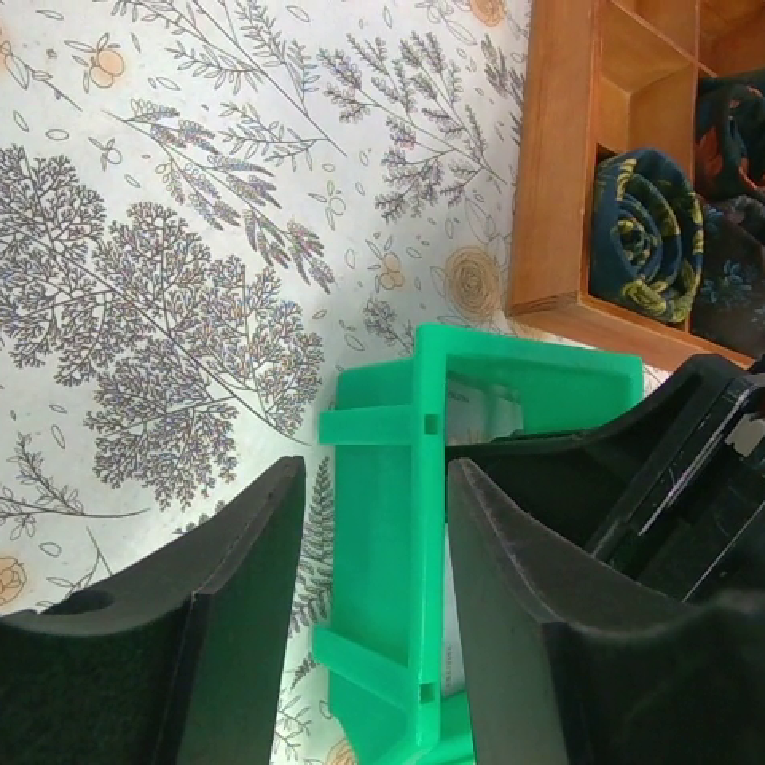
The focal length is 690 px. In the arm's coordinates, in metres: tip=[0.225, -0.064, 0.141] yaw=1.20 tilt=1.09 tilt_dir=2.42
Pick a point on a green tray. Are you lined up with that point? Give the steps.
Green tray: at (564, 386)
Spot straight below the gripper: (186, 470)
Offset right in the image ≈ 0.144 m
Offset up in the image ≈ 0.036 m
Image right, in the arm's axes = (cos(yaw), sin(yaw)) = (cos(1.20), sin(1.20)) = (0.362, 0.932)
Image up, in the arm's axes = (-sin(yaw), cos(yaw)) = (-0.932, 0.362)
Move = offset right × image right + offset up × image up = 0.144 × (0.362, 0.932) + 0.036 × (-0.932, 0.362) = (0.019, 0.147) m
New position = tip + move = (0.225, -0.064) + (0.019, 0.147) = (0.244, 0.083) m
Length of the move = √(0.019² + 0.147²) = 0.148 m
Lined up (within 0.02 m)? 0.148 ≥ 0.02, so no
